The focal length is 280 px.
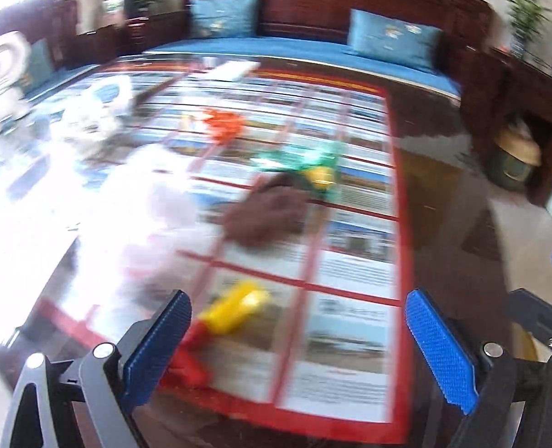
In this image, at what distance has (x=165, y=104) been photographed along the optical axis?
49.5cm

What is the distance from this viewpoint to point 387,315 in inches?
8.06

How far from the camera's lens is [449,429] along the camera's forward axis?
0.433 ft

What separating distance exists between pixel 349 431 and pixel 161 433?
12.5 centimetres

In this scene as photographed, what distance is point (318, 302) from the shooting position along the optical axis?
215 mm

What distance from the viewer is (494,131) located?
0.999 metres

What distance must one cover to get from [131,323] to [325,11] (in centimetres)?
182.2

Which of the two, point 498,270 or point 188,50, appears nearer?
point 498,270

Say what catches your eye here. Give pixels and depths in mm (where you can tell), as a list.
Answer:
- glass-topped table (434, 193)
- orange wrapper (224, 124): 358 mm
- brown crumpled wad (268, 211): 266 mm

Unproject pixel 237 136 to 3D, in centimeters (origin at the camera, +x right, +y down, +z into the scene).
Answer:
(-5.8, -12.9, 39.6)

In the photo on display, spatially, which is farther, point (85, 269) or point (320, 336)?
point (85, 269)

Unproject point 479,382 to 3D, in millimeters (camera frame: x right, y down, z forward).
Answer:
(55, 45, 53)

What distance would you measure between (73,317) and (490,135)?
61.17 inches

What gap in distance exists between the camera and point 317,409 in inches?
6.12

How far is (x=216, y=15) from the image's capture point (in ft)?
4.783

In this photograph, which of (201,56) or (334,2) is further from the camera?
(334,2)

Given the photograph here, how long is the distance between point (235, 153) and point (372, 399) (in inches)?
12.59

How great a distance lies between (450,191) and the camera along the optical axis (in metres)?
0.324
